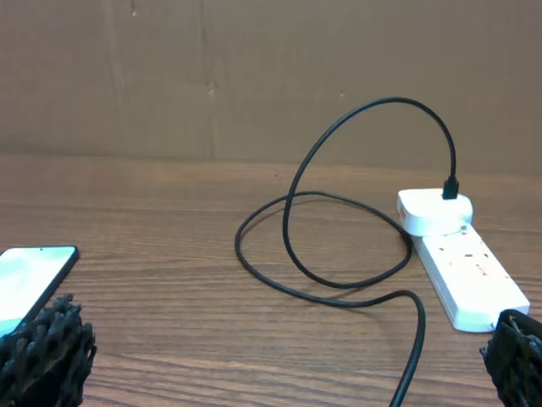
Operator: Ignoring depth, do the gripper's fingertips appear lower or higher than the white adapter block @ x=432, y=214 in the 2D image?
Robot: Lower
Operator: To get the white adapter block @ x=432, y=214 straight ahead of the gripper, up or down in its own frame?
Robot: Down
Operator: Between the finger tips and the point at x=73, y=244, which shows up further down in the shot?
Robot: The finger tips
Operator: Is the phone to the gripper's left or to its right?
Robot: Left
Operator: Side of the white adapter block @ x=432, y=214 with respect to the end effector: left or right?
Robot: Right
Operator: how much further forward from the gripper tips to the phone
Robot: 0.201 meters
